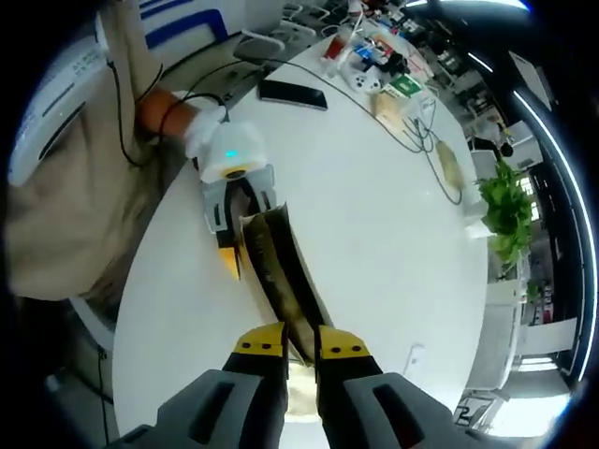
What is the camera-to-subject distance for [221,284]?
0.248 meters

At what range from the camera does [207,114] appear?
0.149 metres

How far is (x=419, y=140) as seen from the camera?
589 millimetres

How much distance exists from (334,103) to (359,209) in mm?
295

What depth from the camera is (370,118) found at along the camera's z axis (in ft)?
1.589

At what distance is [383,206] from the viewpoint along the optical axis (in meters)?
0.410

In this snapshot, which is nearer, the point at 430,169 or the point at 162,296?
the point at 162,296

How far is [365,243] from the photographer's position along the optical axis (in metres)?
0.365

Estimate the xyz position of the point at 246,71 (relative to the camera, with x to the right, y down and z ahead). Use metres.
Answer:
(-0.533, -1.369, 1.251)

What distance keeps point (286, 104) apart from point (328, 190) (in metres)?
0.220

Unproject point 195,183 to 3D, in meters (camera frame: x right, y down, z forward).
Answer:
(-0.171, -0.070, 0.261)

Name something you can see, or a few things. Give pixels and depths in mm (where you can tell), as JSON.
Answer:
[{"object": "white desk", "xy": [373, 215], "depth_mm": 391}, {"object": "mask box", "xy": [282, 276]}]

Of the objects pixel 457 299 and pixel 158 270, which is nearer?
pixel 158 270

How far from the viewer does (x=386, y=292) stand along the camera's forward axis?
361mm

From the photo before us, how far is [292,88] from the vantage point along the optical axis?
0.379 metres

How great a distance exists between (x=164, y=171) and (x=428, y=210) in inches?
26.31

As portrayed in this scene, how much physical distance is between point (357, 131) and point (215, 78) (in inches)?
59.33

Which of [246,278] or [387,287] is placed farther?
[387,287]
